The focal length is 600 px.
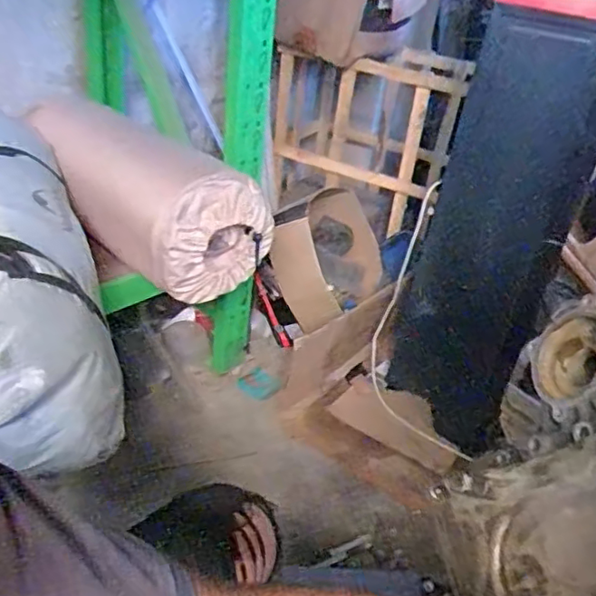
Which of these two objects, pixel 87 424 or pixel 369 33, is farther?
pixel 369 33

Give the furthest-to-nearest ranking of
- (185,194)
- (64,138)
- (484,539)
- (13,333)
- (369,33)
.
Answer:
(369,33) > (64,138) > (185,194) > (13,333) > (484,539)

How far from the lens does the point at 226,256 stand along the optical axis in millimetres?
1111

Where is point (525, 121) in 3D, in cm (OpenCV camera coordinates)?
(45.9, -35.5, 121.4)

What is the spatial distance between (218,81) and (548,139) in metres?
0.893

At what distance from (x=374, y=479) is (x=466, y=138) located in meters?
0.749

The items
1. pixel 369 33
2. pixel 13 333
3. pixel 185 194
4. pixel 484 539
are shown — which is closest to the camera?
pixel 484 539

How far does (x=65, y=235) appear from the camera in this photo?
909 millimetres

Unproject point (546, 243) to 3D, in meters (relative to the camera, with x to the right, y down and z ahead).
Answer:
(0.539, -0.119, 1.306)

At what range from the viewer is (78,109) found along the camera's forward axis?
1.288 m

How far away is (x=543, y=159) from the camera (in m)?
1.248

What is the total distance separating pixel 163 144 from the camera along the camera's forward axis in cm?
125.8

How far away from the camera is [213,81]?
65.27 inches

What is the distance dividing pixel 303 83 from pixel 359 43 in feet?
0.856

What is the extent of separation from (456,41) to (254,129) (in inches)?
42.26

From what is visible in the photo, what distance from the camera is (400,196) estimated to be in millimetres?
1650

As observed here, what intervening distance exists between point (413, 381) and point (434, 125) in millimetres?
727

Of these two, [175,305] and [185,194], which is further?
[175,305]

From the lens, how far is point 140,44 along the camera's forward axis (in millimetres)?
1392

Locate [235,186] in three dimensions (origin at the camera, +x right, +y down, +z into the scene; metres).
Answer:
(-0.107, -0.192, 1.035)

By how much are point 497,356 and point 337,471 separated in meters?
0.473

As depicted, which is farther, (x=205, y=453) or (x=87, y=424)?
(x=205, y=453)

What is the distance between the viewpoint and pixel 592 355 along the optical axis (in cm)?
47.0
